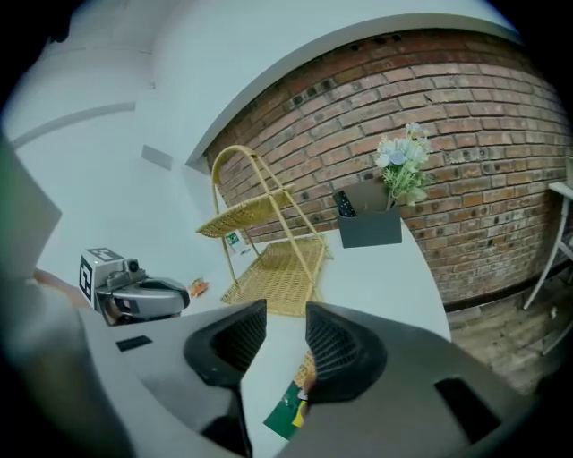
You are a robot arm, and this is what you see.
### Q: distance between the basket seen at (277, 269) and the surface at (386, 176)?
Around 0.373 metres

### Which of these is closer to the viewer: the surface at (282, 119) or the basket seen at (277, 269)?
The basket seen at (277, 269)

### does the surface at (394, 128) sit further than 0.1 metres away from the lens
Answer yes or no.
Yes

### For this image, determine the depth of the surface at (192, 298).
Around 0.459 metres

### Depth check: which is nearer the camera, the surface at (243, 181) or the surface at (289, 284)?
The surface at (289, 284)

